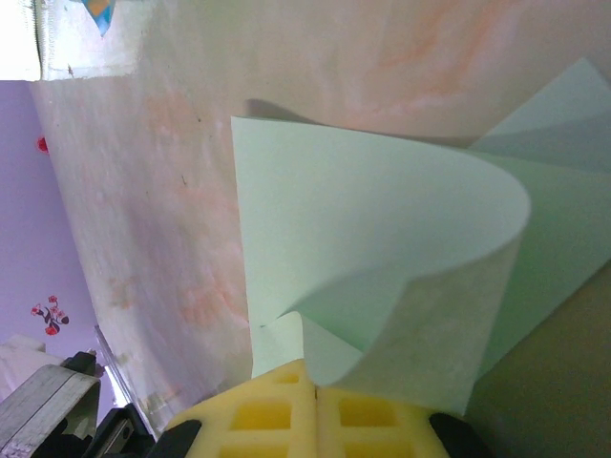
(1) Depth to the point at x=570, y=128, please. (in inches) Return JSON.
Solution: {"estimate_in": 1.7}
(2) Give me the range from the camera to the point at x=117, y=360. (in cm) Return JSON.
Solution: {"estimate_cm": 49.7}
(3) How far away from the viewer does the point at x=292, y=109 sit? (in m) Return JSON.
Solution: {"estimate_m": 0.080}
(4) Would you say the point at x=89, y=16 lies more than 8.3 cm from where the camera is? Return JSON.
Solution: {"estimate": true}
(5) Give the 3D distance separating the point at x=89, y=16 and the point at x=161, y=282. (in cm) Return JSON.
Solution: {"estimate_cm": 14.0}
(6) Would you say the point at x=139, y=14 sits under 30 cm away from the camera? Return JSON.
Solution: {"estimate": true}
